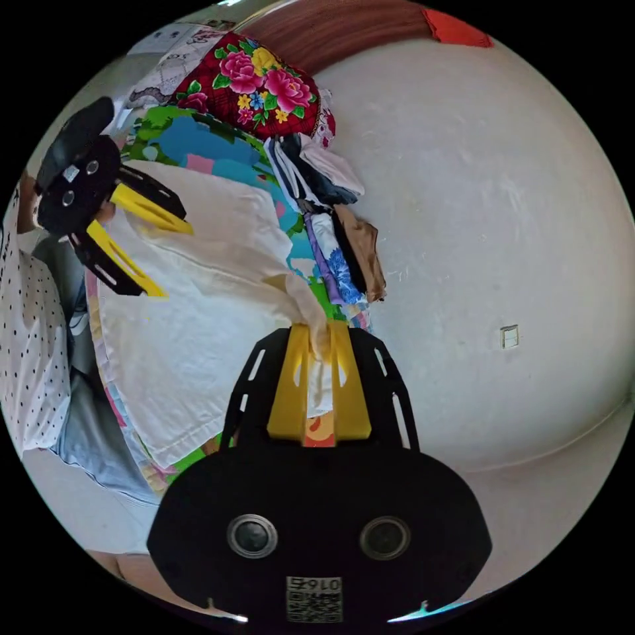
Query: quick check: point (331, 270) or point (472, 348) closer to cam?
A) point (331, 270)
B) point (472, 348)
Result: A) point (331, 270)
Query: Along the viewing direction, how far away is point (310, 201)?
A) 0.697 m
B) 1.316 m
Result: A) 0.697 m
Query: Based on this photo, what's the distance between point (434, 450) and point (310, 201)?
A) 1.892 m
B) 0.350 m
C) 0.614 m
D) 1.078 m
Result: A) 1.892 m
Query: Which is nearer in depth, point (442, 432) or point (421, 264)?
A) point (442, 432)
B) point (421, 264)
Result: B) point (421, 264)
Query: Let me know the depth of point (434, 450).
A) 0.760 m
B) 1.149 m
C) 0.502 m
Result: B) 1.149 m
